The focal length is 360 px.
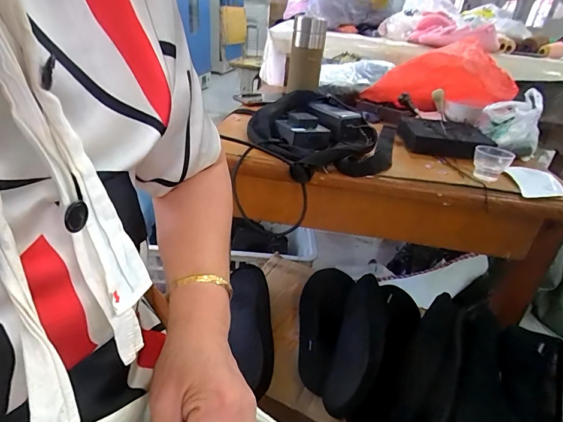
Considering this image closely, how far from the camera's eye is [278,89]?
1110 millimetres

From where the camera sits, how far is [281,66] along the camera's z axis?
3.592 ft

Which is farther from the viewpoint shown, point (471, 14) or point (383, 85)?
point (471, 14)

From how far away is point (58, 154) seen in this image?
0.549ft

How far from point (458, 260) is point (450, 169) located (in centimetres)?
57.3

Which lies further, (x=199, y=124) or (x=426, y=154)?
(x=426, y=154)

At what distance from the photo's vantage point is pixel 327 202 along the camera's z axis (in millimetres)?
582

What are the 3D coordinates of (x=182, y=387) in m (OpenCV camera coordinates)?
(-0.069, 0.124, 0.252)

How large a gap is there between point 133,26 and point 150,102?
0.042m

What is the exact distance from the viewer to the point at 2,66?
148mm

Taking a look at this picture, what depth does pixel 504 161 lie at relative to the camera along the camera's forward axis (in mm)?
558

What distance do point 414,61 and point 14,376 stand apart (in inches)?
36.36

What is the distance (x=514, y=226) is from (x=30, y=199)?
0.597 m

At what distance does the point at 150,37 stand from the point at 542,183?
0.634 metres

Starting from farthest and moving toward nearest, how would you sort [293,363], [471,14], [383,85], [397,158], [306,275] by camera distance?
[471,14]
[383,85]
[306,275]
[397,158]
[293,363]

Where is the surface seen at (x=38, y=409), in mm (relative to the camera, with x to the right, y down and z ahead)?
(-110, 90, 165)

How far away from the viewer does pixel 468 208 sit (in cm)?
54.9

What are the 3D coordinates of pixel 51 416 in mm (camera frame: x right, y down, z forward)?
(-107, 96, 170)

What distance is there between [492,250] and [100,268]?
0.581 m

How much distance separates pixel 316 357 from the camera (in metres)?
0.555

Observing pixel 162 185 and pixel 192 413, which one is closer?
pixel 192 413

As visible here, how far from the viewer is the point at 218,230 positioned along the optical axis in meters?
0.357

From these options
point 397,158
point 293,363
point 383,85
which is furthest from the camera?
point 383,85
